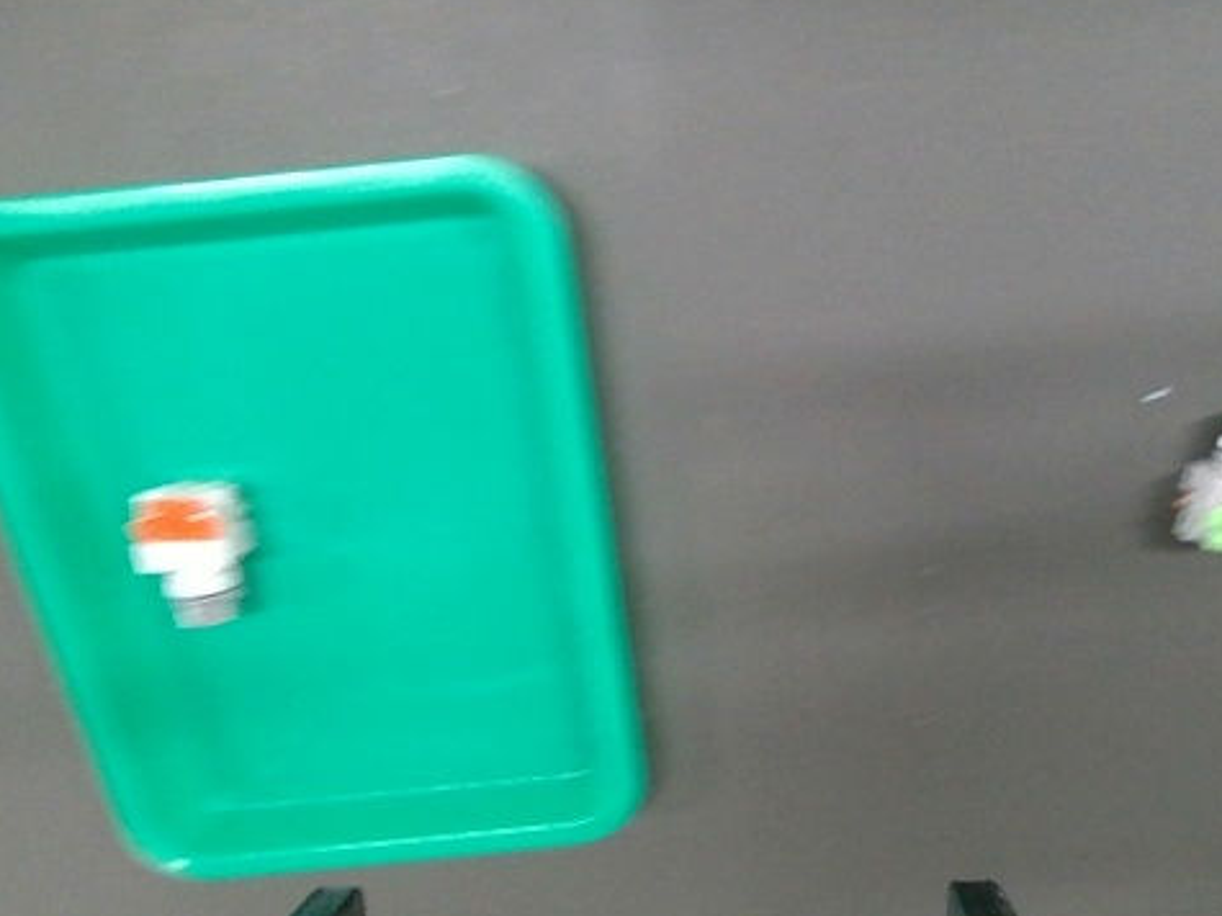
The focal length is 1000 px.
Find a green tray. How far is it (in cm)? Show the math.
Location: (343, 343)
Endpoints: (231, 182), (322, 865)
Apparent size = sqrt((322 - 231)^2 + (865 - 182)^2) = 689 px
Real size ≈ 32.9 cm
Depth = focal length * real size / apparent size = 1000 * 32.9 / 689 = 47.8 cm
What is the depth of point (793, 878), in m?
0.56
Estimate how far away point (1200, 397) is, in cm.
46.7
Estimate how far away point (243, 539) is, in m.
0.46
